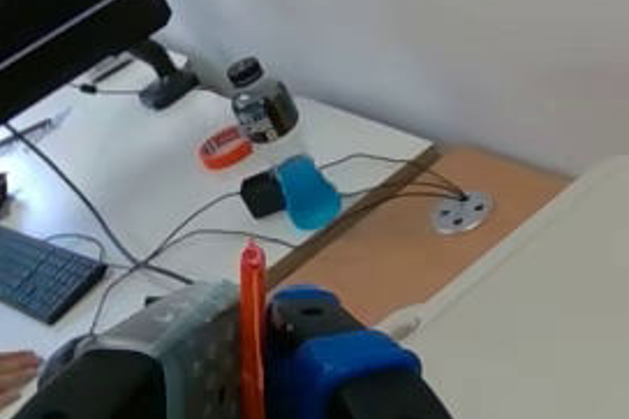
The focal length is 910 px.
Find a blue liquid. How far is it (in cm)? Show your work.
Position in the image: (315, 200)
Opposite edges: (291, 158), (325, 226)
Size in the image = √((325 - 291)² + (226 - 158)²) = 76 px
Actual size ≈ 9.6 cm
Depth = focal length × actual size / size in the image = 910 × 9.6 / 76 = 114.9 cm
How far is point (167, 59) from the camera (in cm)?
169.7
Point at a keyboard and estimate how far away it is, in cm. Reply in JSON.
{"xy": [38, 278], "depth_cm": 132.6}
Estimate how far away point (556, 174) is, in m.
1.05
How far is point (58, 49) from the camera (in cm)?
140.4
